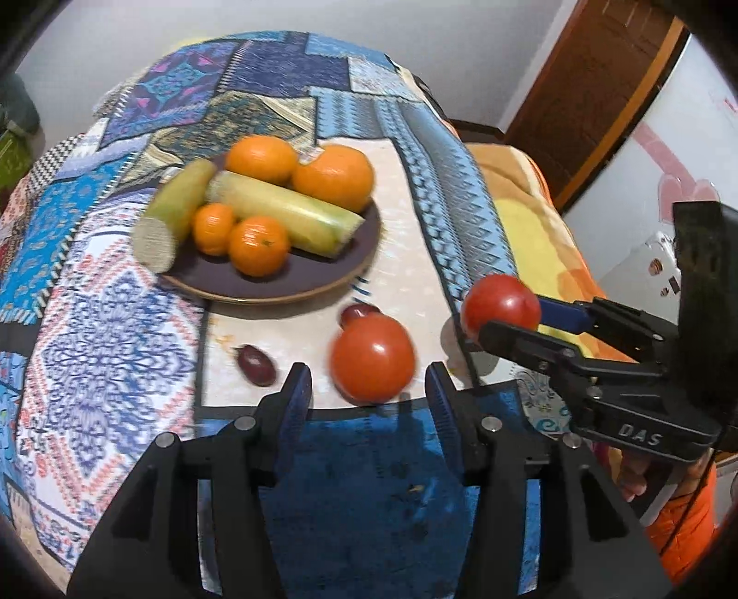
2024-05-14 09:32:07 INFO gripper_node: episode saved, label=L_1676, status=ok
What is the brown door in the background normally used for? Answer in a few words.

Closing off a room or entrance

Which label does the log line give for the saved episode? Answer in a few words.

L_1676

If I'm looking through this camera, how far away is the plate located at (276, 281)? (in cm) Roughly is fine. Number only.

17

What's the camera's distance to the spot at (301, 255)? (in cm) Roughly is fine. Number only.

20

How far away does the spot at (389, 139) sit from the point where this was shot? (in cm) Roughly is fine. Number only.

31

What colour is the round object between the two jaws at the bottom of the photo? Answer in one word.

Red

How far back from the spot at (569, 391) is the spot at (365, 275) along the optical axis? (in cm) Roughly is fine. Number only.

12

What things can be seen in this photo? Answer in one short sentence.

There are orange fruits and pale green cylinders on a plate, two round red objects, two dark red oval objects, a patterned cloth, black grippers and a brown door.

